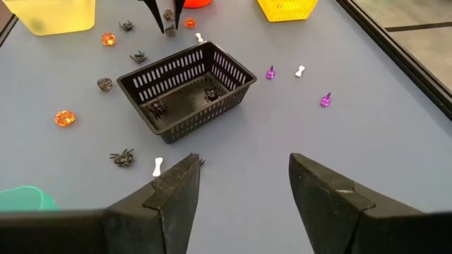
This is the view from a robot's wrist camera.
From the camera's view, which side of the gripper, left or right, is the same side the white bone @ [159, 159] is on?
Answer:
Left
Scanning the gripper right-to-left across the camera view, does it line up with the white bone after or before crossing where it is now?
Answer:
After
